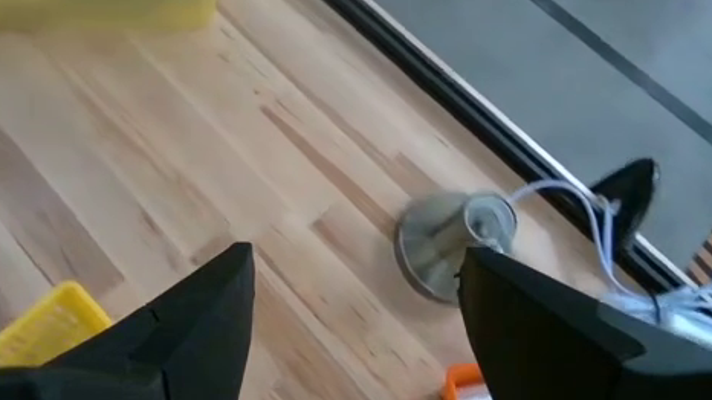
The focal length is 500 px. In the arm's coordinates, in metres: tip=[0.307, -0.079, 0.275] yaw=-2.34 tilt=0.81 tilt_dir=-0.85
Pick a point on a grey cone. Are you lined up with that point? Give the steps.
Grey cone: at (453, 243)
Where the gripper would land if it went straight down: (293, 369)
Error right in the picture ≈ 0.121 m
Error up in the picture ≈ 0.091 m
Picture right, in the arm's axes = (cos(yaw), sin(yaw)) = (cos(-2.34), sin(-2.34)) = (-0.696, -0.718)
Picture up, in the arm's axes = (-sin(yaw), cos(yaw)) = (0.718, -0.696)
Move = error right × picture right + error up × picture up = 0.121 × (-0.696, -0.718) + 0.091 × (0.718, -0.696) = (-0.019, -0.150) m
Goal = tip + move = (0.307, -0.079) + (-0.019, -0.150) = (0.288, -0.229) m
Distance to move = √((-0.019)² + (-0.150)²) = 0.151 m
Lined up (within 0.02 m)? 0.151 ≥ 0.02, so no
